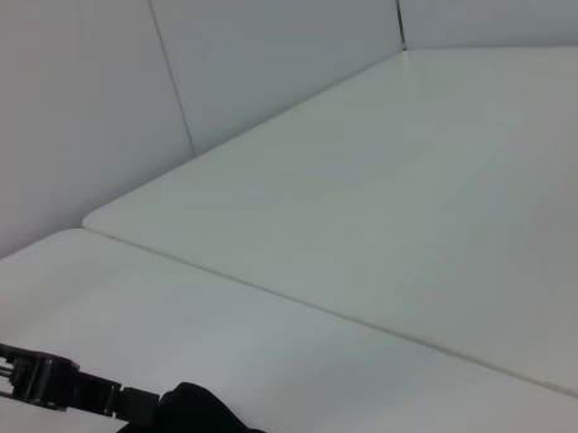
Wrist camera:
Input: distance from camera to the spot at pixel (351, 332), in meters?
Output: 0.515 m
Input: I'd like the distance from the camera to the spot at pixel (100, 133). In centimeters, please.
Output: 84.3 cm
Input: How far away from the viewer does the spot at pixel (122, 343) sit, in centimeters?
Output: 57.2 cm
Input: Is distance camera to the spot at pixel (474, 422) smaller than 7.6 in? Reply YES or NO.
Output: NO
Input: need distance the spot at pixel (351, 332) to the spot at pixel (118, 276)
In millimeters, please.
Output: 252 mm
